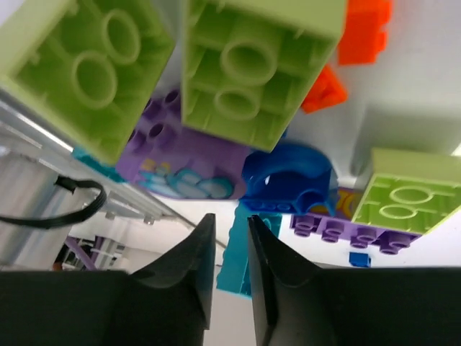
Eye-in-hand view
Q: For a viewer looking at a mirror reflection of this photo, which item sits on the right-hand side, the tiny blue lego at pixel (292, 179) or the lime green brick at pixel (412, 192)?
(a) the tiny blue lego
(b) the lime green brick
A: a
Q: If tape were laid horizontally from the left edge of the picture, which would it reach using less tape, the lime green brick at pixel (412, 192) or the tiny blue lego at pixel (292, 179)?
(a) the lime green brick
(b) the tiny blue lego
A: b
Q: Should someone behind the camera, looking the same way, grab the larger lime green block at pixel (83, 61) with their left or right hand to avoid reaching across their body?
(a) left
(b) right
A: a
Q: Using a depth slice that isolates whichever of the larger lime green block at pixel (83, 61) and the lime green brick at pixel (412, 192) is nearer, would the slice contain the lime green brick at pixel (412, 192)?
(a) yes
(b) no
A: b
